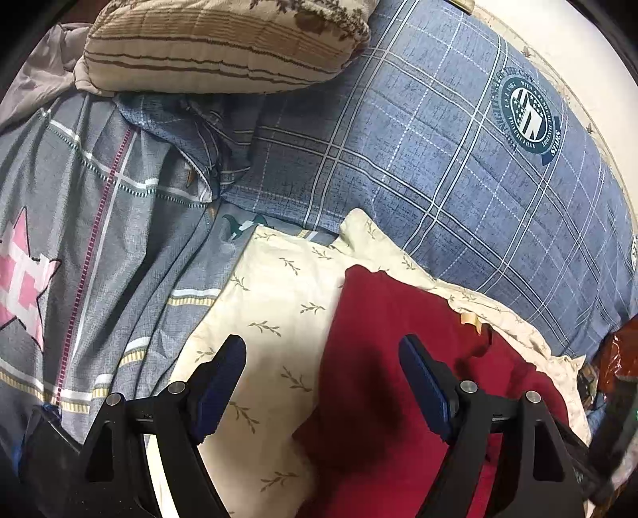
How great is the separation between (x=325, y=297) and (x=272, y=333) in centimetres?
6.9

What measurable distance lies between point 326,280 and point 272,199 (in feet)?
0.468

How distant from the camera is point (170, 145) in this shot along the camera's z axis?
201 mm

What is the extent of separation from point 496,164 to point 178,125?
0.403 m

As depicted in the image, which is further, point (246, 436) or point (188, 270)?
point (188, 270)

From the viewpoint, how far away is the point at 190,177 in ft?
0.783

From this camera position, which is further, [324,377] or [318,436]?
[324,377]

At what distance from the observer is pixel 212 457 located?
0.111 metres

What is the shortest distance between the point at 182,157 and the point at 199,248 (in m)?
0.108

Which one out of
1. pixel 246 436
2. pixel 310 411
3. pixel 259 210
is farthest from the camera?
pixel 259 210

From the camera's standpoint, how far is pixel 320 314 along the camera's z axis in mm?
221

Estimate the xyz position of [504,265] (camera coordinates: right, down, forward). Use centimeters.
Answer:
(28.1, -0.8, 30.2)

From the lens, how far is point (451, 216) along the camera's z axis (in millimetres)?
286

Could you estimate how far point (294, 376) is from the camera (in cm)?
16.6

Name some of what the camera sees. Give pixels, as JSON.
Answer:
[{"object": "round crest", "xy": [530, 115]}, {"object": "striped beige pillow", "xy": [223, 43]}, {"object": "dark red garment", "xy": [372, 345]}, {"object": "pink star", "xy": [25, 285]}]

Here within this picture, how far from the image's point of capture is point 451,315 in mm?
275

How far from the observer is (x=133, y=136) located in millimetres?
169

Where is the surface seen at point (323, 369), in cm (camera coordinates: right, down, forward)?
(0.1, 6.9, 16.3)
